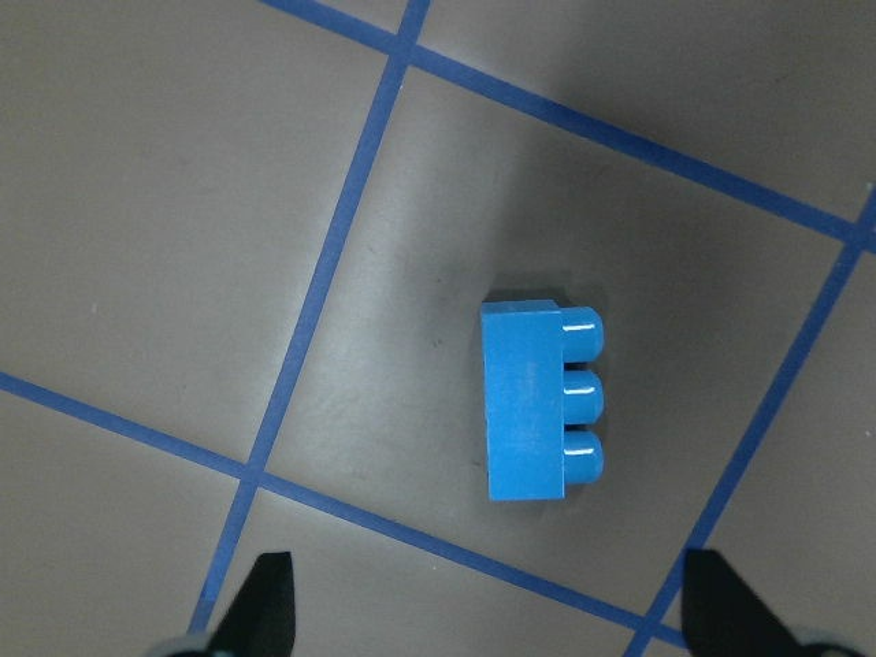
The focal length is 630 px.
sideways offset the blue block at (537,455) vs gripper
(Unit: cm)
It's 3.3 centimeters to the right.
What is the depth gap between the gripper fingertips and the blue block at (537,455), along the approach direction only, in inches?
About 5.8 inches along the axis.
